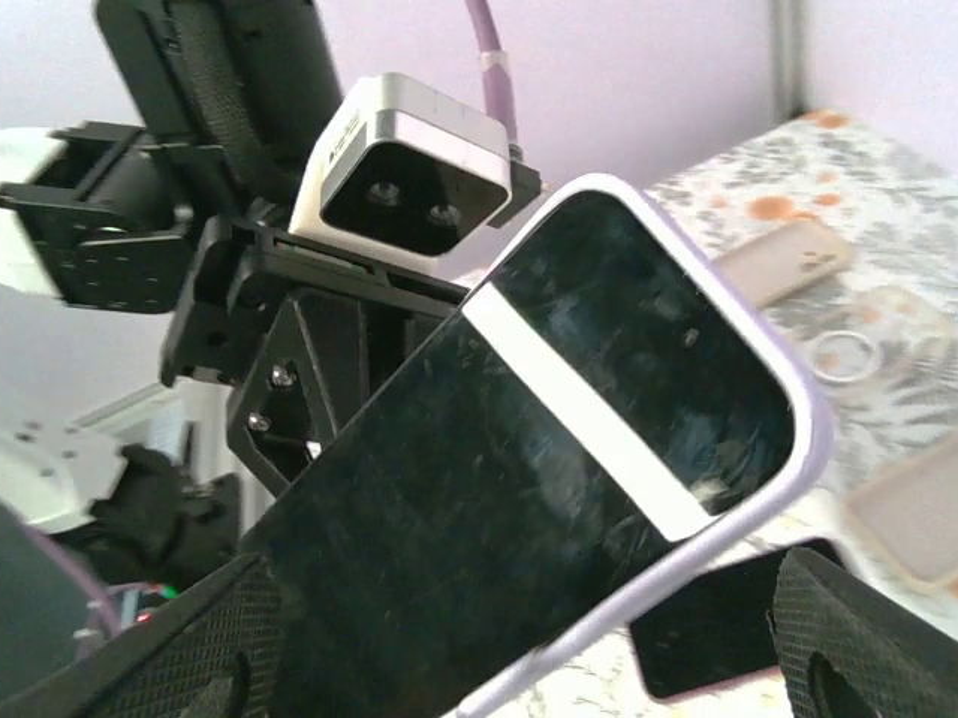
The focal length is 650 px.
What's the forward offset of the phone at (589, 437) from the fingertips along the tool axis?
Approximately 27 mm.
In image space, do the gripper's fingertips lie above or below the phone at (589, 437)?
Below.
